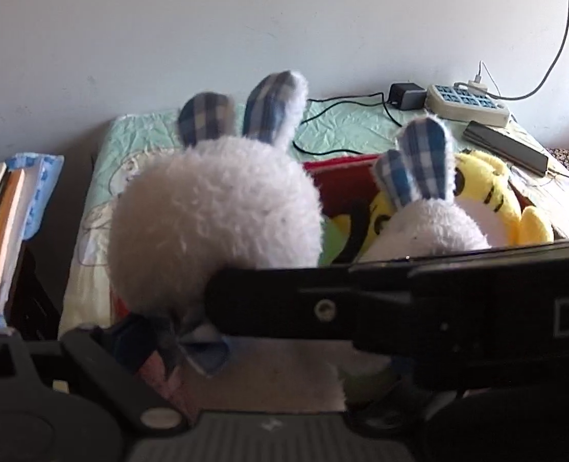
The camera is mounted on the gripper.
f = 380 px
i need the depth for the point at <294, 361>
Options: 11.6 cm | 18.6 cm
11.6 cm
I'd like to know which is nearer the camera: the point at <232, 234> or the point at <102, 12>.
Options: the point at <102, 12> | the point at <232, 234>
the point at <232, 234>
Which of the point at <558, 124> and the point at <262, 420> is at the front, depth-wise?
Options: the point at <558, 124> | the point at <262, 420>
the point at <262, 420>
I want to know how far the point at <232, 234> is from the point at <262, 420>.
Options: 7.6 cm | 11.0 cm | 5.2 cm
5.2 cm
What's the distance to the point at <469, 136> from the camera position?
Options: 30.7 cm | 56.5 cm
56.5 cm
